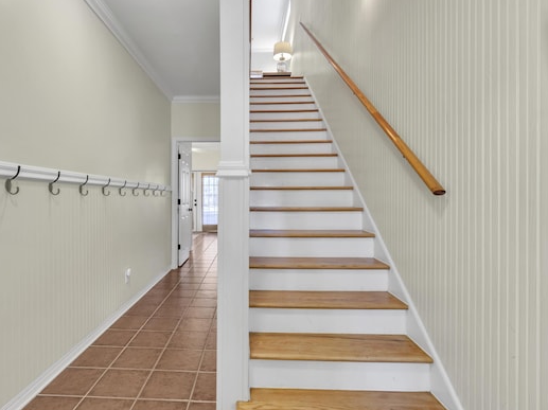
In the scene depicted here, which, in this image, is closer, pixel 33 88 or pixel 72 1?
pixel 33 88

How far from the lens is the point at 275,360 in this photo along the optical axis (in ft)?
4.80

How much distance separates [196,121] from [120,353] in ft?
11.4

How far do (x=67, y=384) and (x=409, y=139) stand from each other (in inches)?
94.6

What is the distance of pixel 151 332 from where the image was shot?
2509mm

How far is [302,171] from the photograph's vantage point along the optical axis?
8.78ft

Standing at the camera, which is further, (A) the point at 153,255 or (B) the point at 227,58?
(A) the point at 153,255

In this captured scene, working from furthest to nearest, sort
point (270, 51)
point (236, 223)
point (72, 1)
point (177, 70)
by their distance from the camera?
point (270, 51) → point (177, 70) → point (72, 1) → point (236, 223)

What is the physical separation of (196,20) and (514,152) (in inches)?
103

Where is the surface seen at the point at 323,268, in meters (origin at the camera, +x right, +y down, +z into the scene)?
(0.29, 0.38, 1.90)

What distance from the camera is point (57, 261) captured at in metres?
1.88

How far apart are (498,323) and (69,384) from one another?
2.19 metres

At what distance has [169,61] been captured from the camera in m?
3.48

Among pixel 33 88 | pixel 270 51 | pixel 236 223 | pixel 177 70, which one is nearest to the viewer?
pixel 236 223

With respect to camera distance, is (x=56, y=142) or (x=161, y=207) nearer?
(x=56, y=142)

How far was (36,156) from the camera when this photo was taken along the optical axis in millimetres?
1686

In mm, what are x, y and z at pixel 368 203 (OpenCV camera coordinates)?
(653, -6, 2263)

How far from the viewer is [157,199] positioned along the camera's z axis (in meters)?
4.07

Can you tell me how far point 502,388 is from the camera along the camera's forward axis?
1094 mm

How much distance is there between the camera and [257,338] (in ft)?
5.26

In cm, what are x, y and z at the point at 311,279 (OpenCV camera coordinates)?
(22, 45, 190)

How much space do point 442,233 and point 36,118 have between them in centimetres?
220

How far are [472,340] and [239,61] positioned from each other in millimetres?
1493
